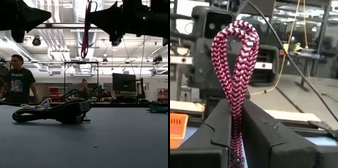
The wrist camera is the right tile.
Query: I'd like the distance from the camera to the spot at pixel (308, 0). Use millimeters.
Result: 4041 mm, roughly.
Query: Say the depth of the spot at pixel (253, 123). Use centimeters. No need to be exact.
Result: Close to 8 cm.
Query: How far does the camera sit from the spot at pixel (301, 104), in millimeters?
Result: Close to 3392 mm.
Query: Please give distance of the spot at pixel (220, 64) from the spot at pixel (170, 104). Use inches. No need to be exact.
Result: 25 in
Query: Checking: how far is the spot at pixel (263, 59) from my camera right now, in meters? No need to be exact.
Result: 0.31 m, roughly.
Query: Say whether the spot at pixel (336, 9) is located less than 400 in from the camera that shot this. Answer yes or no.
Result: Yes.
